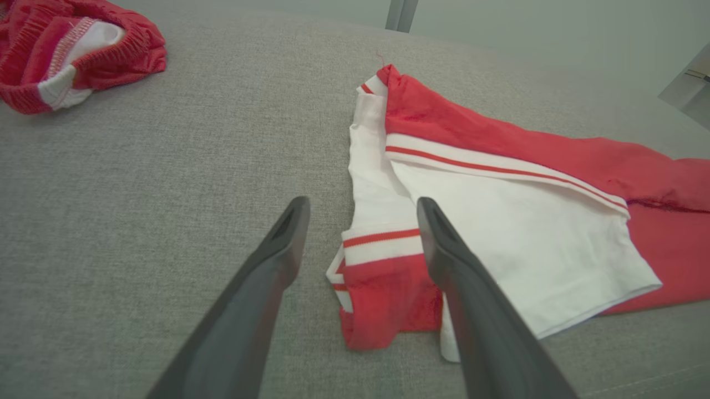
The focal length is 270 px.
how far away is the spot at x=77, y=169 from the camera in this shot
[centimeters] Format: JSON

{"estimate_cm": 14.7}

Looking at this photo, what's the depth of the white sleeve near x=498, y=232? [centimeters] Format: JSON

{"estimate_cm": 16.0}

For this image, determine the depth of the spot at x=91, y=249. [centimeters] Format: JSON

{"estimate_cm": 12.5}

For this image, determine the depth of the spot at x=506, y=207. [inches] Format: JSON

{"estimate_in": 6.7}

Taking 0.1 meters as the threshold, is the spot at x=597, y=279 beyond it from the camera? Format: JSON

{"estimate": true}

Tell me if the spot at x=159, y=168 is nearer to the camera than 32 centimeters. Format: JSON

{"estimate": true}

